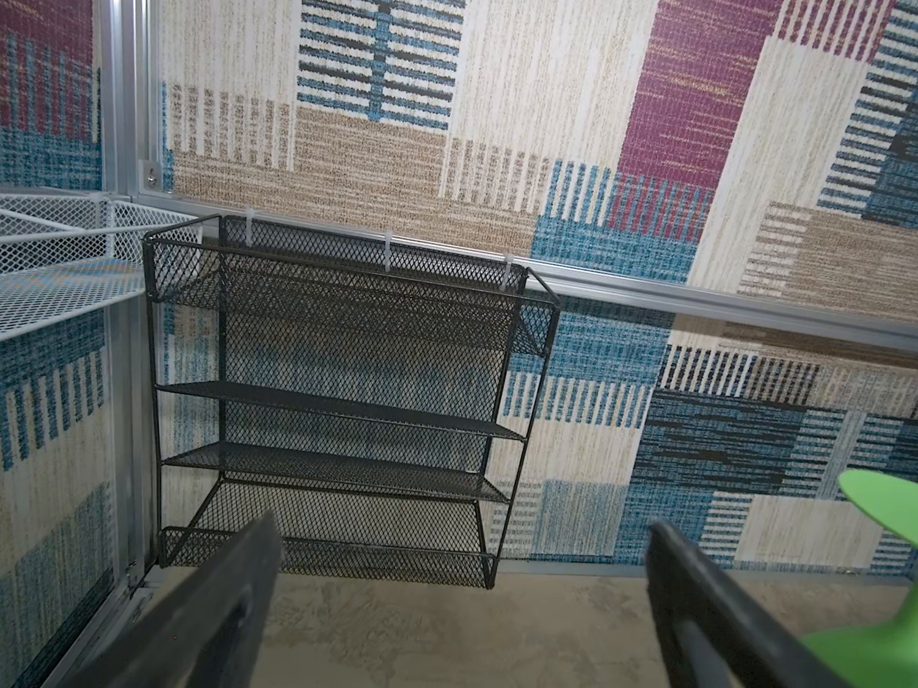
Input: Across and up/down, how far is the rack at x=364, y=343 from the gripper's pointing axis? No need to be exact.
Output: Go 12cm left and 17cm down.
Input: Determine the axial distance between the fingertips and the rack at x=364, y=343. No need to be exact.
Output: Around 36cm to go.
